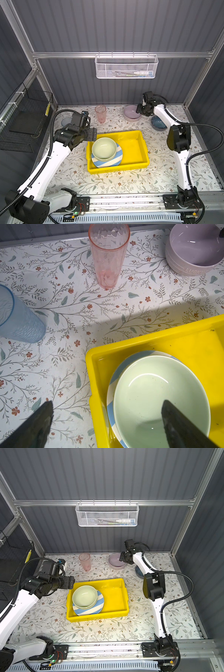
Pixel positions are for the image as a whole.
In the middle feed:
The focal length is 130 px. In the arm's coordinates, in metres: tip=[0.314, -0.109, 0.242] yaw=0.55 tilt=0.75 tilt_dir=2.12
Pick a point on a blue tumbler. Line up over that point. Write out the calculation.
Blue tumbler: at (2, 313)
Spot straight below the gripper: (105, 385)
Gap right in the picture: about -0.225 m
Gap up in the picture: about 0.147 m
Picture right, in the arm's axes = (cos(yaw), sin(yaw)) = (cos(0.55), sin(0.55)) = (0.853, 0.523)
Picture up, in the arm's axes = (-sin(yaw), cos(yaw)) = (-0.523, 0.853)
Move = gap right * picture right + gap up * picture up = -0.225 * (0.853, 0.523) + 0.147 * (-0.523, 0.853) = (-0.269, 0.008) m
Target = tip + move = (0.314, -0.109) + (-0.269, 0.008) = (0.045, -0.101) m
Length of the move = sqrt((-0.269)^2 + 0.008^2) = 0.269 m
Lined up before moving (within 0.02 m)? 0.269 >= 0.02, so no
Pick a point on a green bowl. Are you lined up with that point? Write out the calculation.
Green bowl: at (150, 394)
Spot straight below the gripper: (105, 385)
Gap right in the picture: about 0.092 m
Gap up in the picture: about -0.014 m
Picture right, in the arm's axes = (cos(yaw), sin(yaw)) = (cos(0.55), sin(0.55)) = (0.853, 0.523)
Picture up, in the arm's axes = (-sin(yaw), cos(yaw)) = (-0.523, 0.853)
Move = gap right * picture right + gap up * picture up = 0.092 * (0.853, 0.523) + (-0.014) * (-0.523, 0.853) = (0.086, 0.036) m
Target = tip + move = (0.314, -0.109) + (0.086, 0.036) = (0.400, -0.073) m
Length of the move = sqrt(0.086^2 + 0.036^2) = 0.093 m
Lined up (within 0.02 m)? 0.093 >= 0.02, so no
